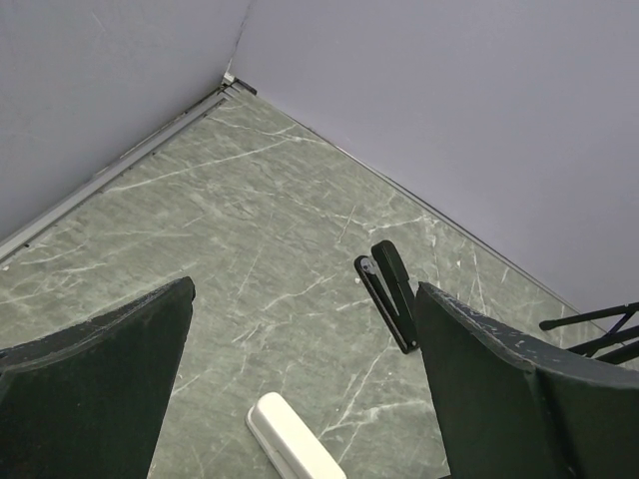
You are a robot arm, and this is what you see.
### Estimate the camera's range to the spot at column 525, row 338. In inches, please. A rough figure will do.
4

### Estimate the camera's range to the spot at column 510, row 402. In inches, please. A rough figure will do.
3

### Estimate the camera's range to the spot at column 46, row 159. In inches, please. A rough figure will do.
15

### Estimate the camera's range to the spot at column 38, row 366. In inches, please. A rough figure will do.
3

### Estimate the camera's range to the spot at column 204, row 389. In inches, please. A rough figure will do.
15

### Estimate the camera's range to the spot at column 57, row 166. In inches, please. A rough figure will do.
16

